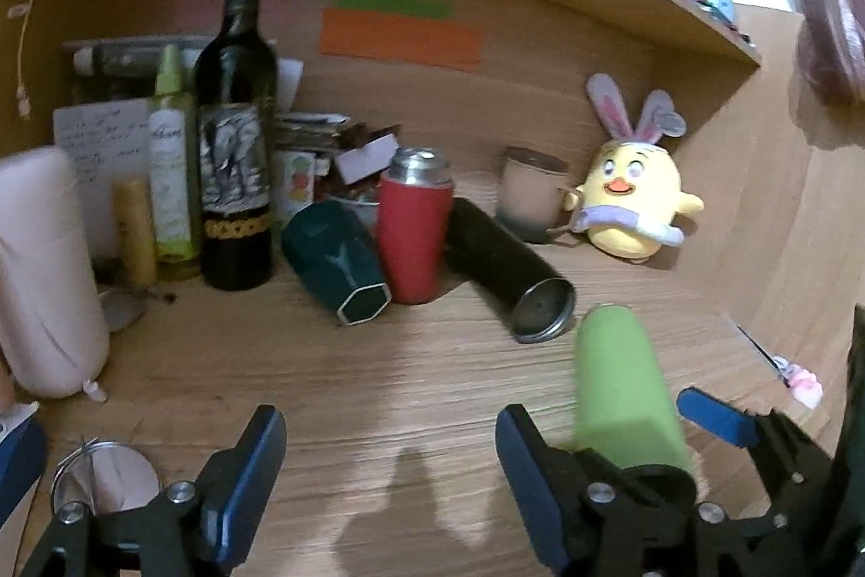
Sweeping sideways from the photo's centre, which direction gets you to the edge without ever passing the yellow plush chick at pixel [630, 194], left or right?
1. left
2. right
1. left

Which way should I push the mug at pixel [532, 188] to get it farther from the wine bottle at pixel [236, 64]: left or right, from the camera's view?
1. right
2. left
1. right

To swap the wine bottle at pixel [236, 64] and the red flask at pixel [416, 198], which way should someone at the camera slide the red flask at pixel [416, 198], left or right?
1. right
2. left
2. left

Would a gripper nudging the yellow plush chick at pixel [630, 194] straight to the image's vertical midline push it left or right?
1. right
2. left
2. left

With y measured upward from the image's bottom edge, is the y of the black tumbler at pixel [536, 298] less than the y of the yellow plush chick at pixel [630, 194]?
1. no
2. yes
2. yes

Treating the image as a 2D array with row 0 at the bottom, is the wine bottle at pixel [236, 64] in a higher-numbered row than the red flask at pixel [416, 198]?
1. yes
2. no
1. yes

